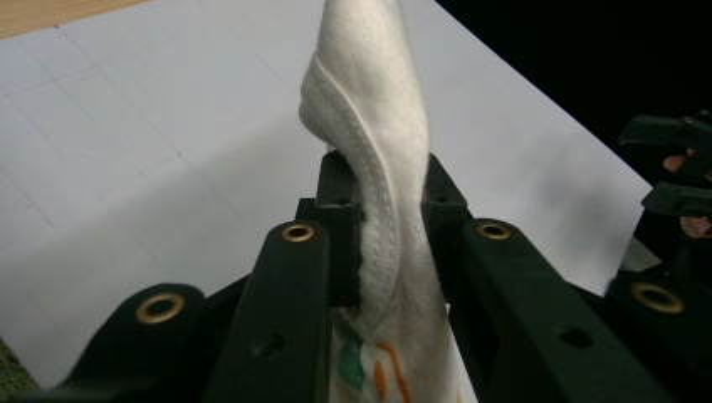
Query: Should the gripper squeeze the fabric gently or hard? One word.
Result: Gently
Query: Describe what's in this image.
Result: A black two-jaw gripper holds a piece of white stitched fabric with a green and orange print above a white tabletop, with part of another dark gripper-like device at the right.
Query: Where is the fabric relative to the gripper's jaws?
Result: The fabric is pinched between the two black jaws.
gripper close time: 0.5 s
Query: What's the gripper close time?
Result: 0.5 s
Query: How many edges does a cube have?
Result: 12 edges
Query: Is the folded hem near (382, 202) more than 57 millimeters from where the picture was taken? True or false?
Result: True
